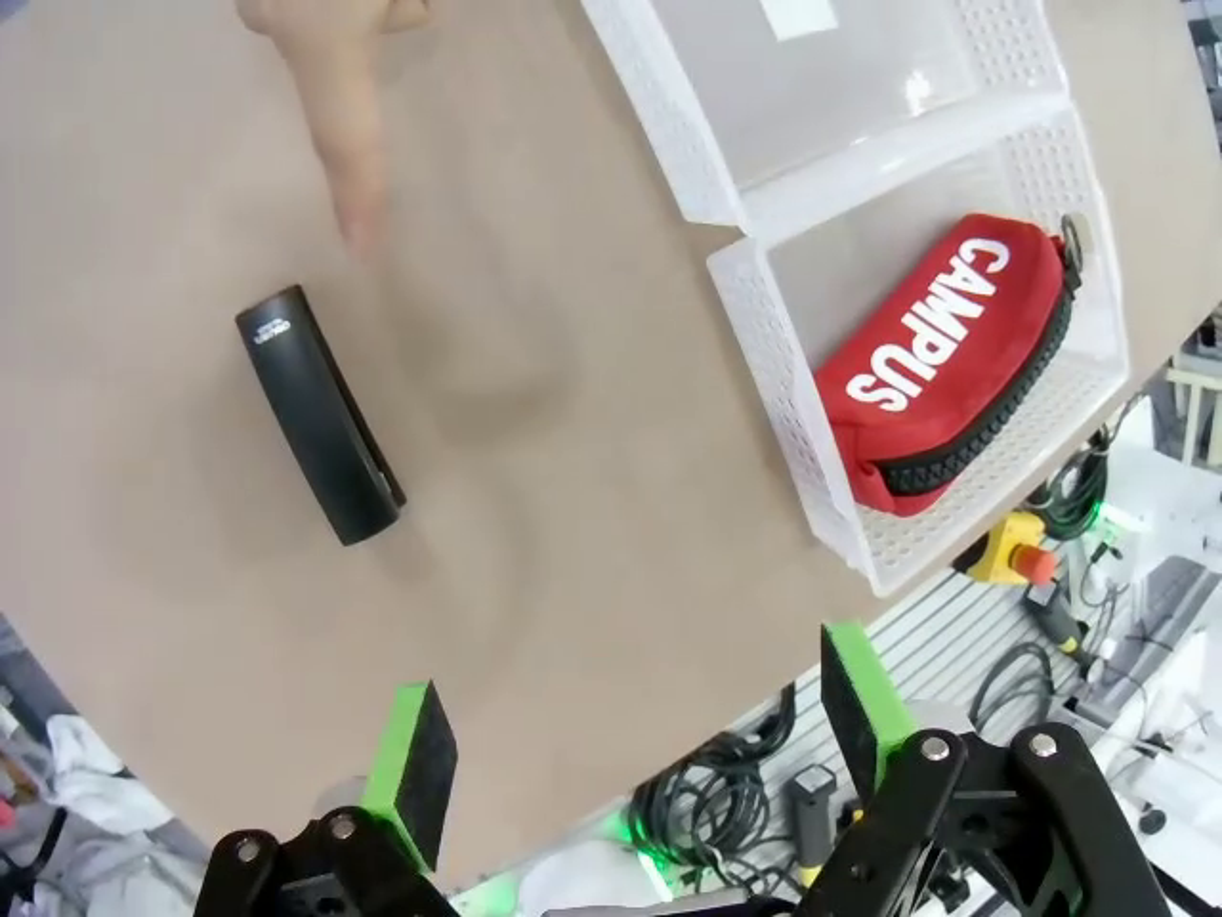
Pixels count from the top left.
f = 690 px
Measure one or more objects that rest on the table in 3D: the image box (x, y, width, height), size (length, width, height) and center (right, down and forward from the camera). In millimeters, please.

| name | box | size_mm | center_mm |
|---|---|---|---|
| black stapler | [235, 285, 170, 259] | [107, 33, 54] | [-129, -23, 288] |

